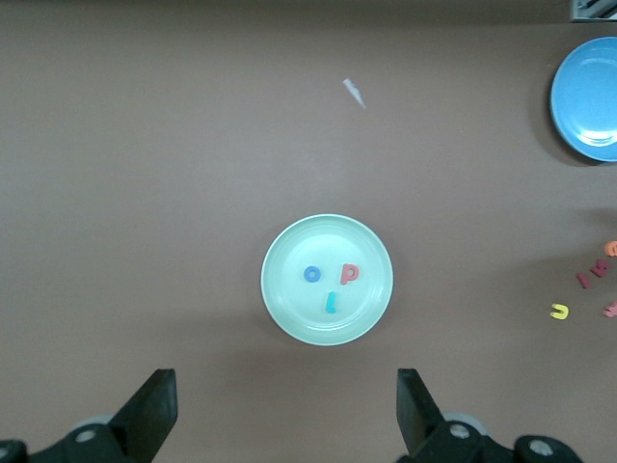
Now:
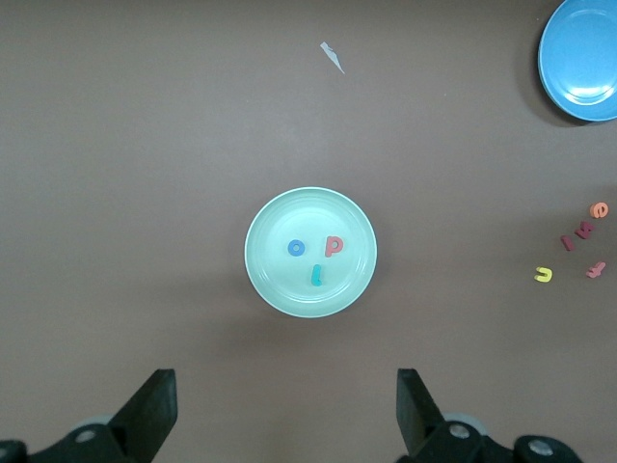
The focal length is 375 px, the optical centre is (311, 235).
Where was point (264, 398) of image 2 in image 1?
[272, 429]
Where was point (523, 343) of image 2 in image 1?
[540, 383]
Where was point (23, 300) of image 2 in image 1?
[37, 315]
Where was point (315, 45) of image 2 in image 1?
[338, 81]
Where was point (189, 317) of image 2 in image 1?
[201, 340]
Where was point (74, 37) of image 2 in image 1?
[113, 65]
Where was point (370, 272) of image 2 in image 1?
[385, 302]
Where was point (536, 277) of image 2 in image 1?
[552, 314]
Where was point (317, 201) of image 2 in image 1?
[335, 228]
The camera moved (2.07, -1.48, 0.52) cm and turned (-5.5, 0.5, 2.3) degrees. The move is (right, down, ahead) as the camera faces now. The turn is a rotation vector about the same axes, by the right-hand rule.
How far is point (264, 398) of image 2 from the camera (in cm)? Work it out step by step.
In image 1: (272, 429)
Lens distortion: small
Without the rotation = (272, 429) rotated by (5.5, -0.5, -2.3) degrees = (277, 387)
Parallax in x = 277 - 264 = 13 px
Pixels from centre = 277 - 311 = -34 px
Depth = (focal length × move right - pixels from centre × move ahead) / parallax = (375 × 2.07 - (-34) × 0.52) / 13 = (776.25 - (-17.68)) / 13 = 793.93 / 13 = 61.1 cm
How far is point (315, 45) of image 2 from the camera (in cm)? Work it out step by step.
In image 1: (338, 81)
Lens distortion: small
Without the rotation = (338, 81) rotated by (5.5, -0.5, -2.3) degrees = (329, 36)
Parallax in x = 329 - 315 = 14 px
Pixels from centre = 329 - 311 = 18 px
Depth = (focal length × move right - pixels from centre × move ahead) / parallax = (375 × 2.07 - 18 × 0.52) / 14 = (776.25 - 9.36) / 14 = 766.89 / 14 = 54.8 cm
